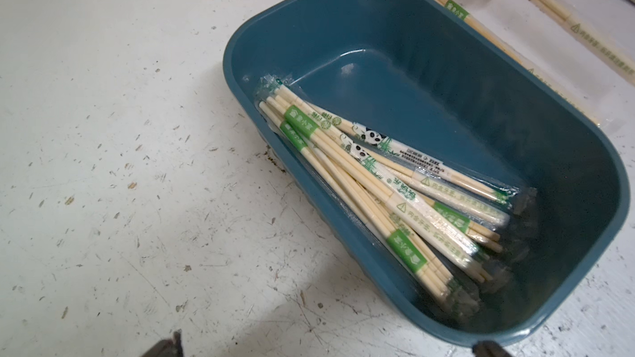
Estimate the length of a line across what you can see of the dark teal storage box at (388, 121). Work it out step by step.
Real size ≈ 26.4 cm
Opposite edges: (265, 11), (574, 287)
Size in pixels = √((574 - 265)² + (287 - 11)²) = 414 px
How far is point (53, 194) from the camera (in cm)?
22.9
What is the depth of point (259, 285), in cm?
20.3
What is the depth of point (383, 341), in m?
0.19
